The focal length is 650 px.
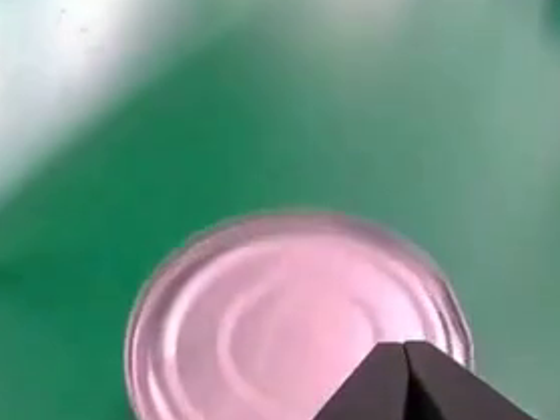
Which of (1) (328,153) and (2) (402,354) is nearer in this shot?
(2) (402,354)

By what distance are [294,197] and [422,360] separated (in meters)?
0.151

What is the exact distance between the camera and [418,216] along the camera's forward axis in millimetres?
233

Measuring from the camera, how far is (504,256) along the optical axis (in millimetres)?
219

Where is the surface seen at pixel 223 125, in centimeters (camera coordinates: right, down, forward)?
(-2.2, -3.4, 27.0)

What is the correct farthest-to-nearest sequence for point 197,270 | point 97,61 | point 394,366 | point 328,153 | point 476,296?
point 97,61
point 328,153
point 476,296
point 197,270
point 394,366

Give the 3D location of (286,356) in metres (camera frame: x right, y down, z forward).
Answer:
(0.002, 0.035, 0.156)

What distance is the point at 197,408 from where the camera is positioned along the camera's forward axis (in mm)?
144

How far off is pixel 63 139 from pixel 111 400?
0.390 feet

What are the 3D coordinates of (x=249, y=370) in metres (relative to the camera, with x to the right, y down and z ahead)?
(-0.007, 0.038, 0.153)

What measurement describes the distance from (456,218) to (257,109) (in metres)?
0.097

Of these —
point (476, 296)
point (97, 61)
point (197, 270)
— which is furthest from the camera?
point (97, 61)

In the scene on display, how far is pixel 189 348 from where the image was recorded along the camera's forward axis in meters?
0.157

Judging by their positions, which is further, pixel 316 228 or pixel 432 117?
pixel 432 117

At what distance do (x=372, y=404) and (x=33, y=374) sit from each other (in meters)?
0.139

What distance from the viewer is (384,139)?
0.868ft

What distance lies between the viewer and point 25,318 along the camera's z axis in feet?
0.661

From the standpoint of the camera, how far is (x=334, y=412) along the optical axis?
0.075 meters

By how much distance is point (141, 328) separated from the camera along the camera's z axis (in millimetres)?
160

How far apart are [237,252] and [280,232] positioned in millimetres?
14

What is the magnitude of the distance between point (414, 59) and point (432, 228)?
11.1 cm

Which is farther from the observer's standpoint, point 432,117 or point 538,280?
point 432,117

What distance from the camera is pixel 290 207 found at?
235 millimetres
